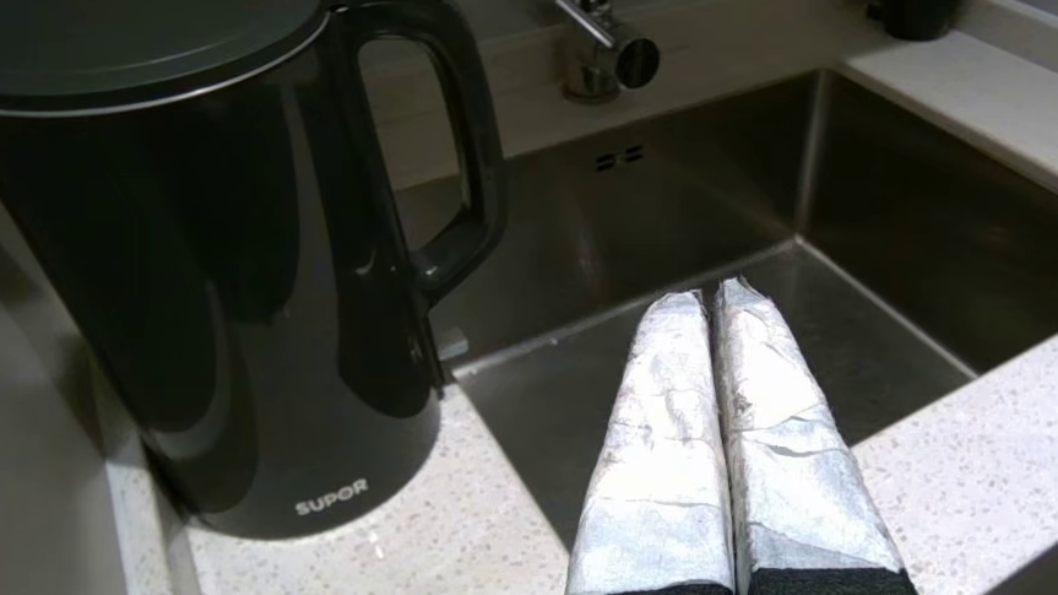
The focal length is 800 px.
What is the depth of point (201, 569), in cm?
37.4
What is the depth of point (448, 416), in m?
0.445
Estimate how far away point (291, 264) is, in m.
0.302
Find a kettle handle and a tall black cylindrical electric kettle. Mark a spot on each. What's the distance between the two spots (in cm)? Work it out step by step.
Kettle handle: pixel (386, 1), depth ~ 30.2 cm
Tall black cylindrical electric kettle: pixel (136, 87), depth ~ 23.8 cm
Offset in the image plane ~ 7.8 cm
Depth offset = 30.2 - 23.8 = 6.4 cm
Straight-line distance = sqrt(offset in the image plane**2 + depth offset**2) = sqrt(7.8**2 + 6.4**2) = 10.1 cm
